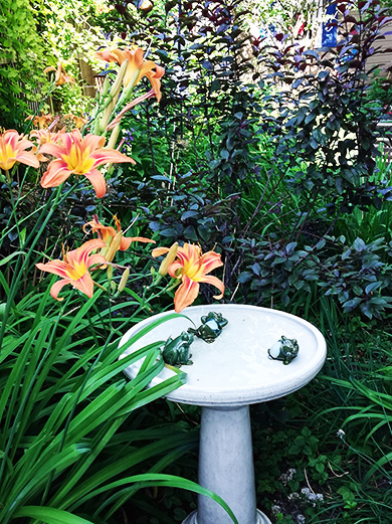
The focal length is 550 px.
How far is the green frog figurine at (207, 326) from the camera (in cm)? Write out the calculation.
Endpoints: (196, 337), (221, 314)
Physical size ≈ 11.0 cm
Size in pixels = √((221 - 196)² + (337 - 314)²) = 34 px
Distance from the camera = focal length × physical size / size in pixels = 550 × 11.0 / 34 = 177.9 cm
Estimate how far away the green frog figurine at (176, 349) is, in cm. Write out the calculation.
Endpoints: (181, 333), (180, 367)
Physical size ≈ 9.8 cm
Size in pixels = √((181 - 180)² + (367 - 333)²) = 34 px
Distance from the camera = focal length × physical size / size in pixels = 550 × 9.8 / 34 = 158.5 cm
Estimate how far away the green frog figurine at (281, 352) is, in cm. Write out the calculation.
Endpoints: (273, 360), (295, 339)
Physical size ≈ 8.8 cm
Size in pixels = √((295 - 273)² + (360 - 339)²) = 30 px
Distance from the camera = focal length × physical size / size in pixels = 550 × 8.8 / 30 = 161.3 cm
